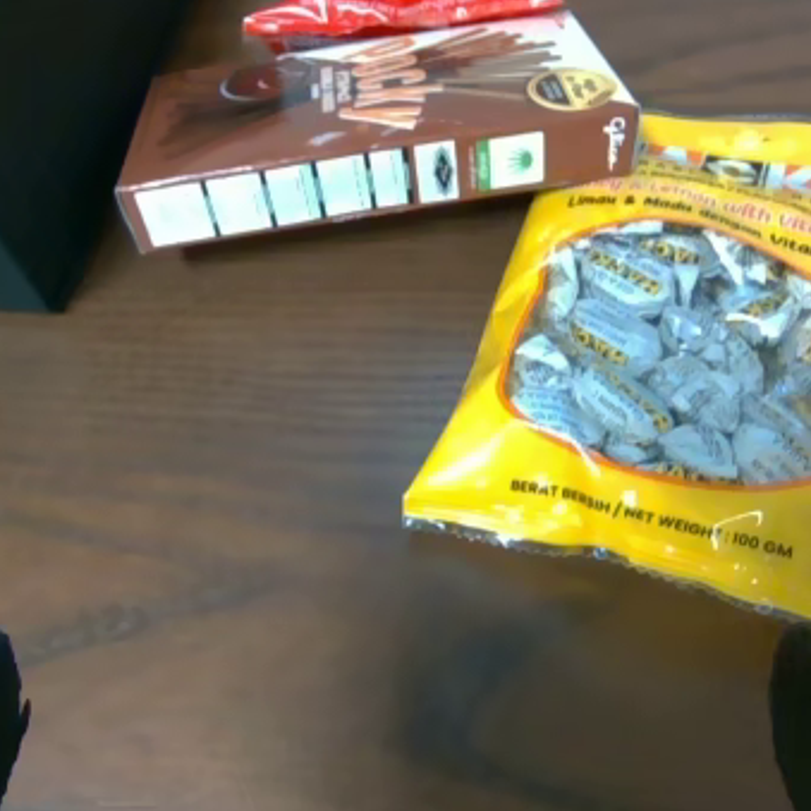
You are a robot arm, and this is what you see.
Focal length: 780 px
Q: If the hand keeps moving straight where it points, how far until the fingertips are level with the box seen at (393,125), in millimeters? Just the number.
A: 159
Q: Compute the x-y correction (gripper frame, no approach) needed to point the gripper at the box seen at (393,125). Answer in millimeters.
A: right by 2, up by 51
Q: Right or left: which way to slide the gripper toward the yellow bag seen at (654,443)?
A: right
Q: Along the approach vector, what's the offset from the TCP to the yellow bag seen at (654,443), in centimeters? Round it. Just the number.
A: 9
